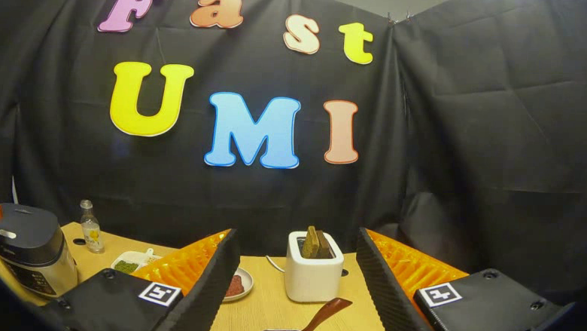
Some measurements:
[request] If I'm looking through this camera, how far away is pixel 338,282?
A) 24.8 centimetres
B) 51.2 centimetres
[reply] B) 51.2 centimetres
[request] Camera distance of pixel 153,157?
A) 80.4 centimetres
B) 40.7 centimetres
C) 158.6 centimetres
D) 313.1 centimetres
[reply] A) 80.4 centimetres
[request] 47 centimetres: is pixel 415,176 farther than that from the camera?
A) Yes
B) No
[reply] A) Yes
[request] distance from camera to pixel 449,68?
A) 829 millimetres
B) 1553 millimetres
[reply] A) 829 millimetres
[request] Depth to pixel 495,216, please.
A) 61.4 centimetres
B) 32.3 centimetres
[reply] A) 61.4 centimetres
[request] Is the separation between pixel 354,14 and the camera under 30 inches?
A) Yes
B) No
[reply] B) No
